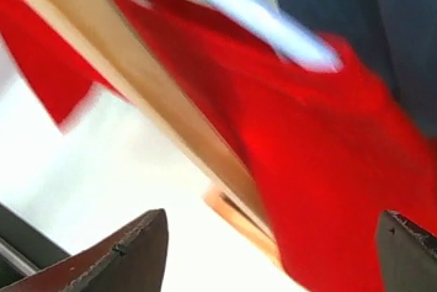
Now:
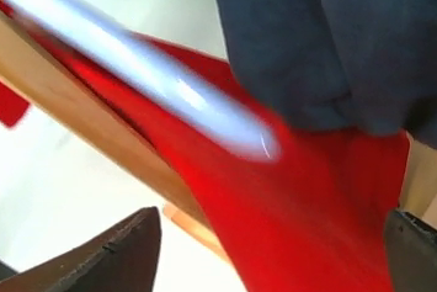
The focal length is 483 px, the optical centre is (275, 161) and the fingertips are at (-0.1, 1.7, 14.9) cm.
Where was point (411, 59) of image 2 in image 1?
out of view
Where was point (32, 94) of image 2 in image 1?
[125, 73]
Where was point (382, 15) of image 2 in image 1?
out of view
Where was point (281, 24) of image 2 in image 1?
[335, 21]
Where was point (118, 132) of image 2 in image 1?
[191, 115]
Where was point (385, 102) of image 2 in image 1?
[434, 105]
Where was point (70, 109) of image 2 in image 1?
[155, 91]
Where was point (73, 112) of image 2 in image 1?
[157, 95]
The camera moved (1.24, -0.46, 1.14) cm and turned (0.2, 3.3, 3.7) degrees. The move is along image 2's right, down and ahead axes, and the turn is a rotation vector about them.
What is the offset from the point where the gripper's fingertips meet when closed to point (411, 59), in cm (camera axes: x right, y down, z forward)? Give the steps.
Same point in image 1: out of view, so can't triangulate
Depth by eye ≈ 23.6 cm
Right of the camera = (x - centre x) × depth / focal length = (411 - 275) × 23.6 / 483 = 6.6 cm
Down from the camera = (y - centre y) × depth / focal length = (59 - 161) × 23.6 / 483 = -5.0 cm
Offset = (right, down, depth) - fingertips = (6.6, -5.0, 23.6) - (-0.1, 1.7, 14.9) = (6.7, -6.7, 8.7) cm
Between the fingers? no
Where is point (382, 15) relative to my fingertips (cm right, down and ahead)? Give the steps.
Same point in image 1: out of view, so can't triangulate
Depth by eye ≈ 21.7 cm
Right of the camera = (x - centre x) × depth / focal length = (382 - 275) × 21.7 / 483 = 4.8 cm
Down from the camera = (y - centre y) × depth / focal length = (15 - 161) × 21.7 / 483 = -6.6 cm
Offset = (right, down, depth) - fingertips = (4.8, -6.6, 21.7) - (-0.1, 1.7, 14.9) = (4.9, -8.3, 6.8) cm
Between the fingers? no
